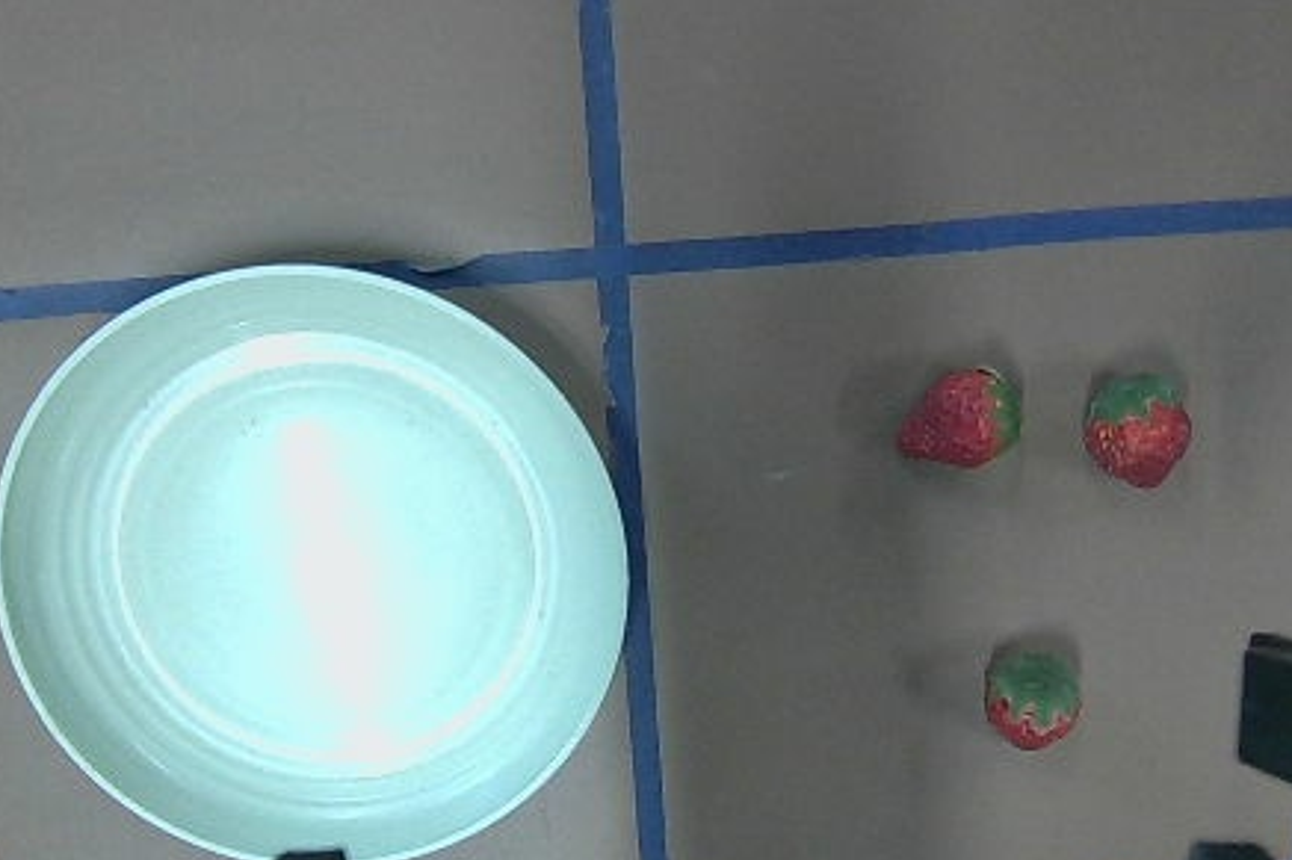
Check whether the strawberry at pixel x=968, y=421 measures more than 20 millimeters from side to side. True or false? True.
